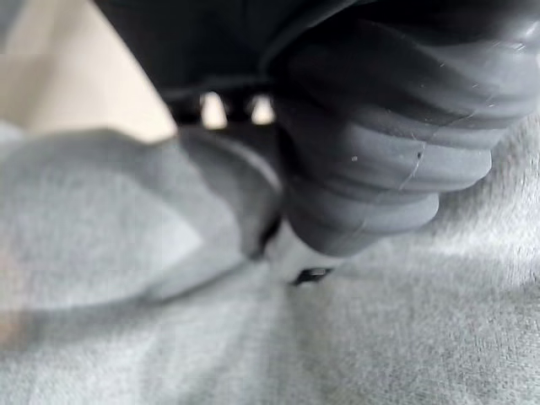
Prompt: Tell me which of point (391, 24) and point (146, 21) sits nearer to the lens.
Response: Point (391, 24).

Prompt: In terms of depth, which comes first from the camera: point (15, 309) or point (467, 31)?
Response: Point (467, 31).

Prompt: Looking at this photo, is point (243, 60) farther from the camera than point (449, 116)?
Response: Yes.

